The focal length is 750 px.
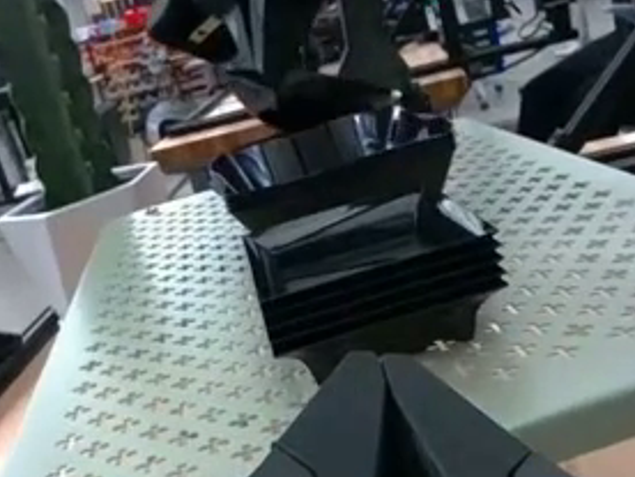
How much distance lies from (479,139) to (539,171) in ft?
0.276

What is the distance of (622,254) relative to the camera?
0.241m

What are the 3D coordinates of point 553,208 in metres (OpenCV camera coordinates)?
(0.094, -0.012, 0.297)

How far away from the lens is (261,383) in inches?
8.58

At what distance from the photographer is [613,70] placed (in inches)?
29.89

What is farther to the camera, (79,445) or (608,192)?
(608,192)

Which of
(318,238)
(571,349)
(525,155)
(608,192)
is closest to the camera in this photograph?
(571,349)

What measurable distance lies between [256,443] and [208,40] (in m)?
0.333

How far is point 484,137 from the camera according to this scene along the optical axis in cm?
42.2

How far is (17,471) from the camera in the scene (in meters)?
0.207

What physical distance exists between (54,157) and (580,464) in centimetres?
49.8

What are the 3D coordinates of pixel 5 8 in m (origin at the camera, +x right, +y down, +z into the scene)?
(-0.259, -0.190, 0.624)

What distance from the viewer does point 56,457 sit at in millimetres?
210

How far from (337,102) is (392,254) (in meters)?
0.225

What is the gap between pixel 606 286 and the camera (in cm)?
22.3

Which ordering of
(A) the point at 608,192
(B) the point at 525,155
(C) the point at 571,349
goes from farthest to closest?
(B) the point at 525,155 > (A) the point at 608,192 > (C) the point at 571,349

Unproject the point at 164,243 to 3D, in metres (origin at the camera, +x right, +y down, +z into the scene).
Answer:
(-0.079, 0.003, 0.389)

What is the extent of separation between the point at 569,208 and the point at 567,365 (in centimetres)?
11.7

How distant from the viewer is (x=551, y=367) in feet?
0.621

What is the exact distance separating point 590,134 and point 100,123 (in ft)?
1.603

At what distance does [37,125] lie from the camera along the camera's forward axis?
652 millimetres

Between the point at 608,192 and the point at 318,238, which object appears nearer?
the point at 318,238
